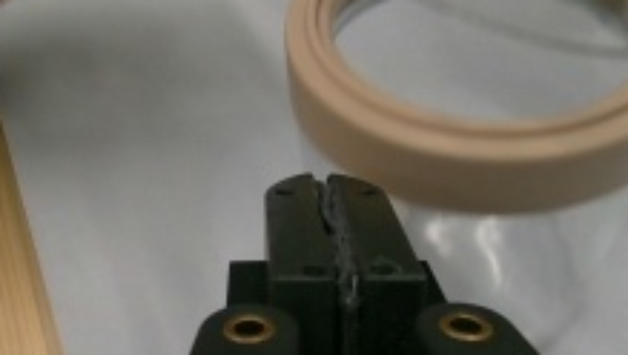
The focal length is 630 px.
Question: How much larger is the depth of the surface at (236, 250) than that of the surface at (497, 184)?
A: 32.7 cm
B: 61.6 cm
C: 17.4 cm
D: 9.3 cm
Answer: D

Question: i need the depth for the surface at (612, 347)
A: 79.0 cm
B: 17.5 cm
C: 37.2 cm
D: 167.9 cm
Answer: B

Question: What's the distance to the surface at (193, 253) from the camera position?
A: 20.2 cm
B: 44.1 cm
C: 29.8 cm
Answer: A

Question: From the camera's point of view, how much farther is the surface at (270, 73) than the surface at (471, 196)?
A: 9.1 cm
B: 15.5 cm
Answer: B

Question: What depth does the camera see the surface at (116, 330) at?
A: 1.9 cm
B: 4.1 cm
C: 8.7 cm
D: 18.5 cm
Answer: D

